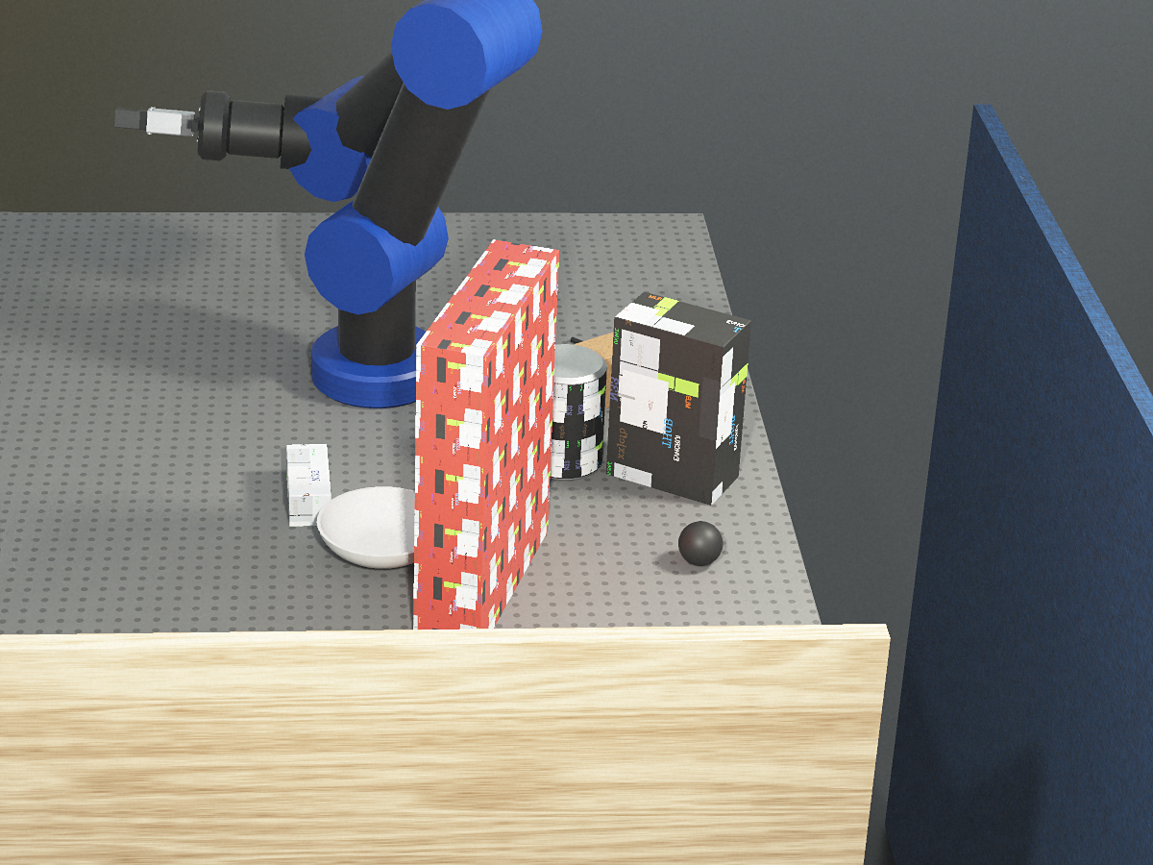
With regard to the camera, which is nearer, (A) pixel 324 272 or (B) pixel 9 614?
(B) pixel 9 614

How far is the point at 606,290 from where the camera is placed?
2820mm

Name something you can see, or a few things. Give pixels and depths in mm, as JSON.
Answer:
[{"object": "box", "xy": [484, 437], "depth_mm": 2119}]

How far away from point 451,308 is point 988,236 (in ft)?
3.108

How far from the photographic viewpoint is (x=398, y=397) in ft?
8.443

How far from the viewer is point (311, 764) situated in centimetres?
206.4

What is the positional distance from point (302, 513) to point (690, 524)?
34.9 centimetres

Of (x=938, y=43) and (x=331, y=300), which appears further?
(x=938, y=43)

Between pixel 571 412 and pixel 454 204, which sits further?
pixel 454 204

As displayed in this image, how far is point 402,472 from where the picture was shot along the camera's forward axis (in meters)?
2.475

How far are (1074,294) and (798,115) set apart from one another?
3024 mm

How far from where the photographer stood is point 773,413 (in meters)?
4.431

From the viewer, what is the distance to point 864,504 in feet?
13.742

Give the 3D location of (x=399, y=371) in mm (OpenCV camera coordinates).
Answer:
(-173, -59, 2573)

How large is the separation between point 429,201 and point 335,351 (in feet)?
0.671

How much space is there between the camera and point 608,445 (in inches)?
97.27

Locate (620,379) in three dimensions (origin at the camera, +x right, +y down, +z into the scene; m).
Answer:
(0.040, -0.049, 2.431)

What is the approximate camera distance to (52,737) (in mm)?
2031
